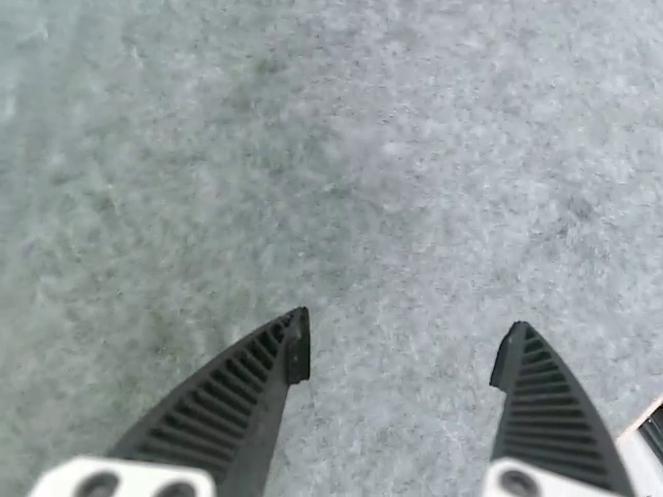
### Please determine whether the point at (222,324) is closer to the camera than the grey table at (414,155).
Yes.

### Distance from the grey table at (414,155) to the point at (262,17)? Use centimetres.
8.9 cm.

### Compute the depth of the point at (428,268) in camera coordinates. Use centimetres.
20.5 cm.

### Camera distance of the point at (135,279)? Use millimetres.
172 mm.

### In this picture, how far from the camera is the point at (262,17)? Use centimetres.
20.3 cm.

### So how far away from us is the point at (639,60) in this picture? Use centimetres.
26.1 cm.

